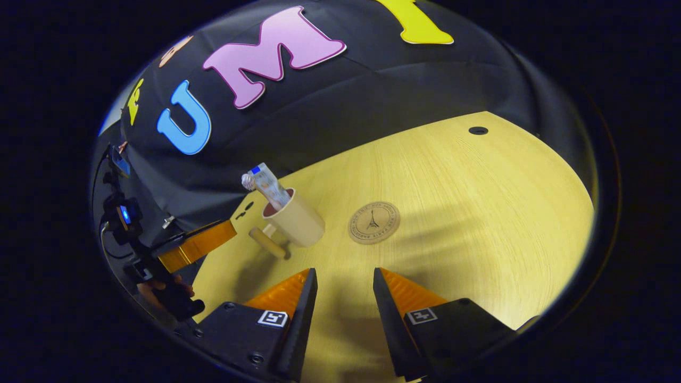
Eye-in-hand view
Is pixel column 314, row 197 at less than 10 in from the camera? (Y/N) N
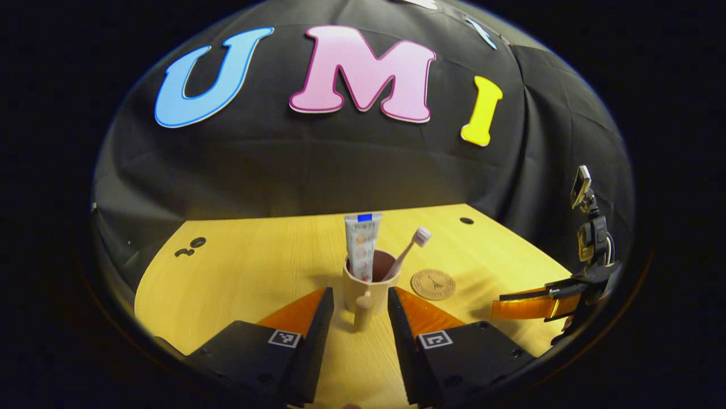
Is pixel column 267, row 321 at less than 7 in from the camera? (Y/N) Y
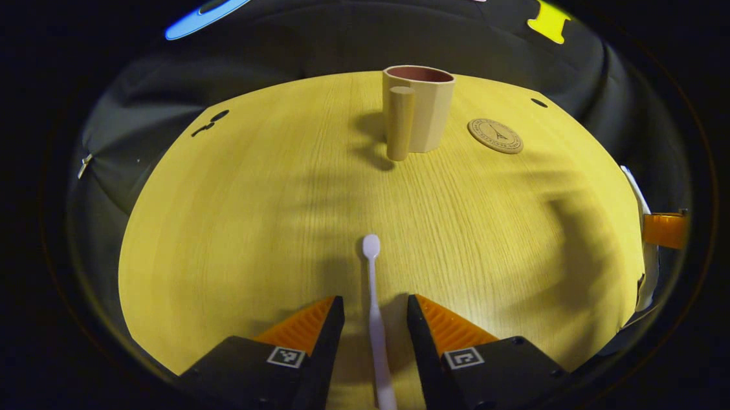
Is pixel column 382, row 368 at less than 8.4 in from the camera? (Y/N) Y
